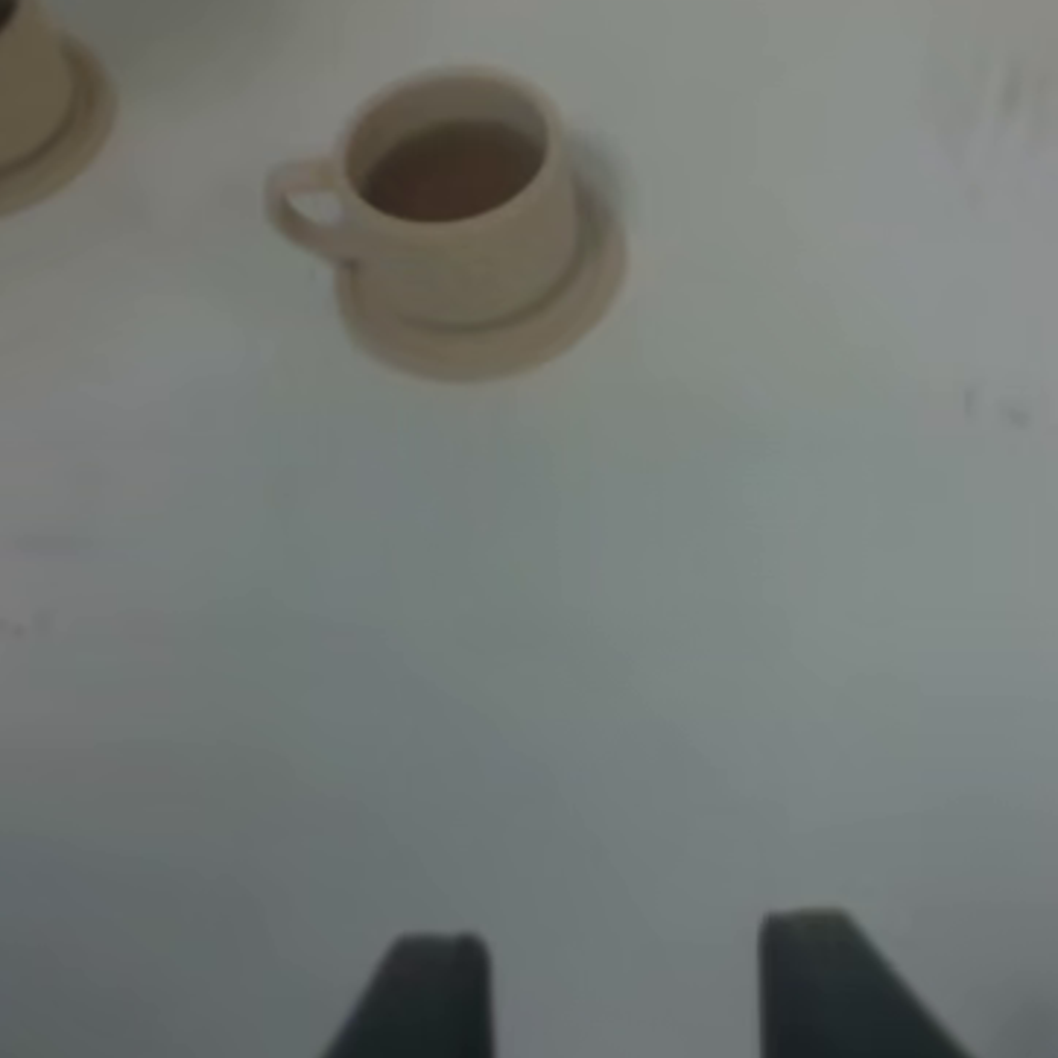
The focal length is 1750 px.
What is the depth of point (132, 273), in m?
0.42
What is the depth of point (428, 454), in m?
0.38
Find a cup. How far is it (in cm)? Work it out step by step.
Pixel: (448, 176)
Edge pixels: (351, 280), (562, 123)
Apparent size = sqrt((562 - 351)**2 + (280 - 123)**2) = 263 px
Real size ~ 5.9 cm
Distance = focal length * real size / apparent size = 1750 * 5.9 / 263 = 39.3 cm
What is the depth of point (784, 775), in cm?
32.4
